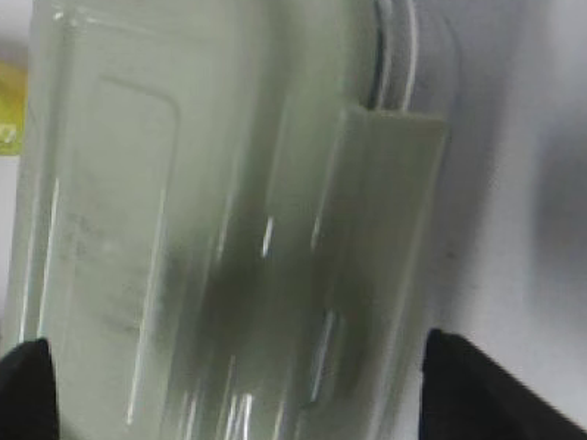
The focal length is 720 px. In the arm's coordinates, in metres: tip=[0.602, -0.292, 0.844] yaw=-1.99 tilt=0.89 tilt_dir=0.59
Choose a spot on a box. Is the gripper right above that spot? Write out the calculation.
Box: at (211, 275)
Going straight down, the gripper lands at: (236, 385)
Gap right in the picture ≈ -0.003 m
Gap up in the picture ≈ 0.018 m
Picture right, in the arm's axes = (cos(yaw), sin(yaw)) = (cos(-1.99), sin(-1.99)) = (-0.407, -0.913)
Picture up, in the arm's axes = (-sin(yaw), cos(yaw)) = (0.913, -0.407)
Move = gap right × picture right + gap up × picture up = -0.003 × (-0.407, -0.913) + 0.018 × (0.913, -0.407) = (0.018, -0.005) m
Goal = tip + move = (0.602, -0.292) + (0.018, -0.005) = (0.620, -0.297) m
Length of the move = √(0.018² + (-0.005)²) = 0.019 m
Lined up (within 0.02 m)? 0.019 < 0.02, so yes
